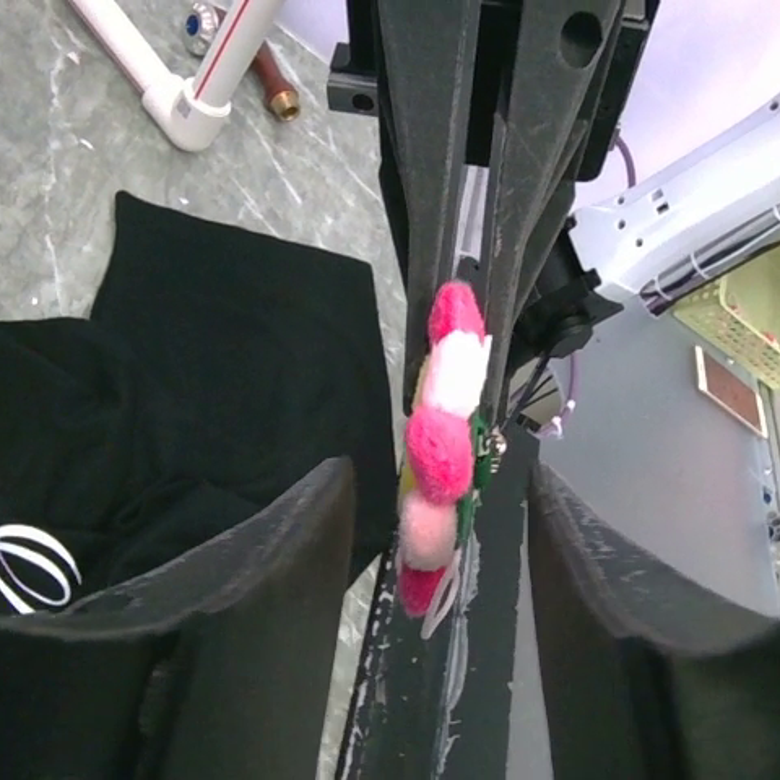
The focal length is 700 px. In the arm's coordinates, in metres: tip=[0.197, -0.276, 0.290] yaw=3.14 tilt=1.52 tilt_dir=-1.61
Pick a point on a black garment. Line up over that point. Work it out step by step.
Black garment: at (109, 431)
Where the gripper would land: (101, 698)
Offset right in the picture ≈ -0.037 m
Offset up in the picture ≈ 0.127 m
Picture right, in the arm's axes = (cos(yaw), sin(yaw)) = (cos(3.14), sin(3.14)) = (-1.000, 0.002)
Picture up, in the arm's axes = (-sin(yaw), cos(yaw)) = (-0.002, -1.000)
Move = offset right × picture right + offset up × picture up = -0.037 × (-1.000, 0.002) + 0.127 × (-0.002, -1.000) = (0.037, -0.127) m
Target = tip + move = (0.197, -0.276) + (0.037, -0.127) = (0.234, -0.403) m
Length of the move = √(0.037² + (-0.127)²) = 0.132 m
Lined up before moving (within 0.02 m)? 0.132 ≥ 0.02, so no
